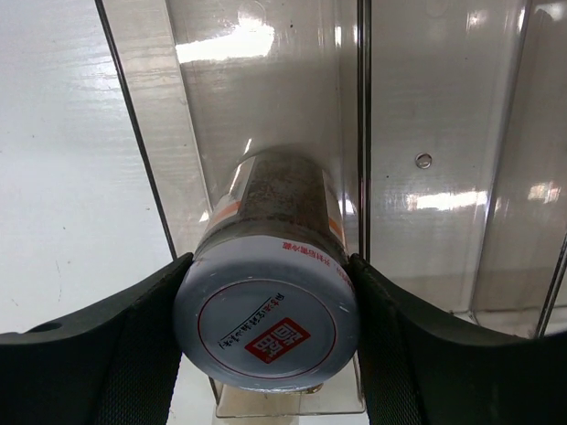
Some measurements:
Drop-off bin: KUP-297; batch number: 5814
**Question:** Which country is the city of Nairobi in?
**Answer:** Nairobi is in Kenya.

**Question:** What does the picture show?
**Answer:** It shows a black gripper holding a jar with a pale lid over a clear plastic container.

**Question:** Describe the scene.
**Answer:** A black gripper holds a jar by its pale, round lid, which has a red square logo and dark lettering. Below it are clear plastic compartments with dark edges, and a plain white surface shows on the left.

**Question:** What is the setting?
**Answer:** It is a white surface with clear plastic bins or compartments on it.

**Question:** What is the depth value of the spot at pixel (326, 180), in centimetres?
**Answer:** Around 18.2cm.

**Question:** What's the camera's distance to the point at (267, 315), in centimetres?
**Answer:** It's roughly 10.8cm from the lens.

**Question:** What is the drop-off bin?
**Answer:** KUP-297

